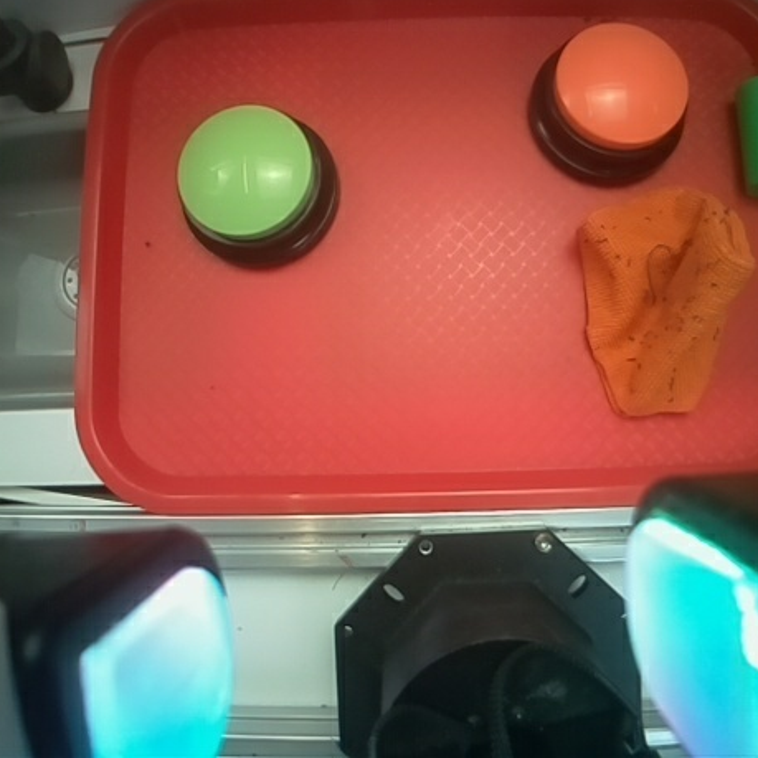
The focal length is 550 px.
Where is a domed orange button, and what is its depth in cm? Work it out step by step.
Pixel: (620, 76)
Edge pixels: (573, 39), (666, 133)
Size in the image = √((666 − 573)² + (133 − 39)²) = 132 px
True size ≈ 7.3 cm
Depth = focal length × true size / size in the image = 550 × 7.3 / 132 = 30.4 cm
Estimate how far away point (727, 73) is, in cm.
32.4
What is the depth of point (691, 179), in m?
0.316
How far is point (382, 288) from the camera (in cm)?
31.3
